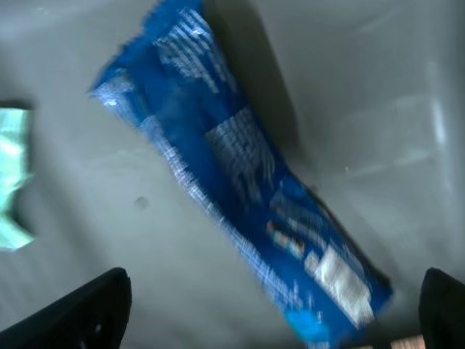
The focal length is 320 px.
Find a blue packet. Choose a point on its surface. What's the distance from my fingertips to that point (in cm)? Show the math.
Where the fingertips would meet: pixel (267, 287), depth ≈ 9.5 cm
Blue packet: pixel (167, 85), depth ≈ 12.2 cm
Ahead = object depth − fingertip depth = 12.2 − 9.5 = 2.7 cm
Right of the fingertips ≈ -3.9 cm
Down from the fingertips ≈ -6.9 cm
Total distance = √(ahead² + right² + down²) = √(2.7² + (-3.9)² + (-6.9)²) = 8.4 cm
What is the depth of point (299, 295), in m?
0.145
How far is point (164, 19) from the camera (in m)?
0.129
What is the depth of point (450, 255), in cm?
17.4
